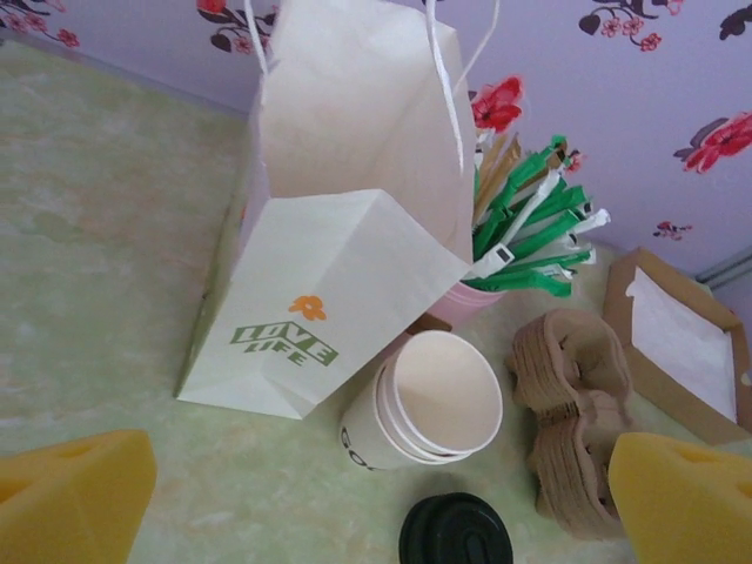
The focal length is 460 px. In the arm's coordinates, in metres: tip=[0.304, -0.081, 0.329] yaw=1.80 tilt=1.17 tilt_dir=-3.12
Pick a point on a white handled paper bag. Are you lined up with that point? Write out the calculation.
White handled paper bag: at (348, 241)
Where the gripper would land if lowered straight down: (196, 548)
Gap right in the picture ≈ 0.020 m
Gap up in the picture ≈ 0.121 m
Picture right, in the arm's axes = (cos(yaw), sin(yaw)) = (cos(1.80), sin(1.80)) = (-0.227, 0.974)
Picture up, in the arm's axes = (-sin(yaw), cos(yaw)) = (-0.974, -0.227)
Move = gap right × picture right + gap up × picture up = 0.020 × (-0.227, 0.974) + 0.121 × (-0.974, -0.227) = (-0.122, -0.008) m
Target = tip + move = (0.304, -0.081) + (-0.122, -0.008) = (0.182, -0.089) m
Length of the move = √((-0.122)² + (-0.008)²) = 0.122 m
Lined up (within 0.02 m)? 0.122 ≥ 0.02, so no
